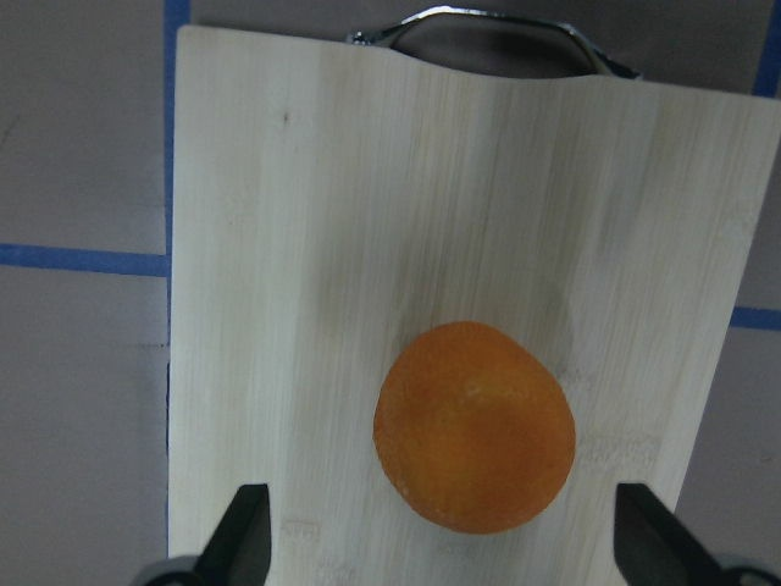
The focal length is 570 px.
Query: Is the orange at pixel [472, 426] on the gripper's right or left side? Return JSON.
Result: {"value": "right"}
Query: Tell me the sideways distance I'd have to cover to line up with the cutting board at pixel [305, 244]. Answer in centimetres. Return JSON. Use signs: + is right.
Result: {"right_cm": -5.0}
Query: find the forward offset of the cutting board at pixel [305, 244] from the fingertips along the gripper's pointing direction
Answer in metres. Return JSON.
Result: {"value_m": 0.085}
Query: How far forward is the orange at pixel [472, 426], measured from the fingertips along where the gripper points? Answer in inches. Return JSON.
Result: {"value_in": 1.0}
